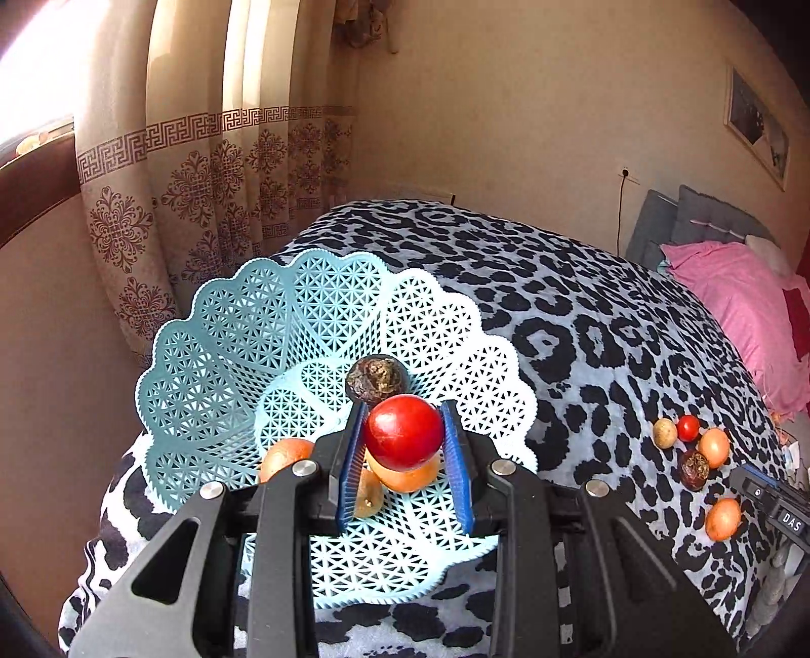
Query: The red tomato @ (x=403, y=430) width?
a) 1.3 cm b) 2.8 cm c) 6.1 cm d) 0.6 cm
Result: b
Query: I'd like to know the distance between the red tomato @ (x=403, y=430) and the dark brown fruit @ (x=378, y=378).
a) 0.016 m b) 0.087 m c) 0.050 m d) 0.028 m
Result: b
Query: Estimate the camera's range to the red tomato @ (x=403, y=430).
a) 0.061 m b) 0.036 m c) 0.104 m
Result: c
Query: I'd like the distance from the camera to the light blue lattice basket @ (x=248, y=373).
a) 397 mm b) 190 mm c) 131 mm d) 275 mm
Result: b
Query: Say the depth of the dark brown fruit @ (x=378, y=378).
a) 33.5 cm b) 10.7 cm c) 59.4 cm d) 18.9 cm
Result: d
